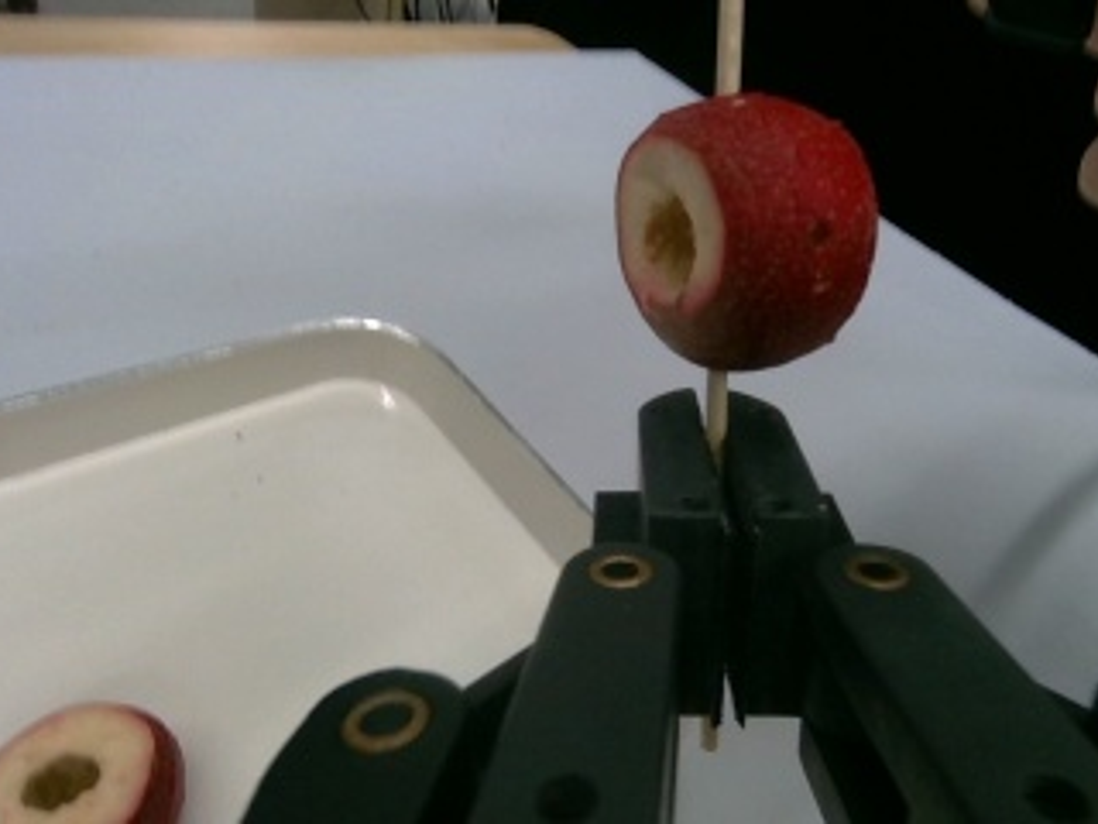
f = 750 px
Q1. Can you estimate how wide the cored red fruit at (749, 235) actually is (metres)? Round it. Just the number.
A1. 0.03

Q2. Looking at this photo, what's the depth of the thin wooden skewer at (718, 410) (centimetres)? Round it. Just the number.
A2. 9

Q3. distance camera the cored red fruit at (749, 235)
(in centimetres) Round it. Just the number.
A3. 8

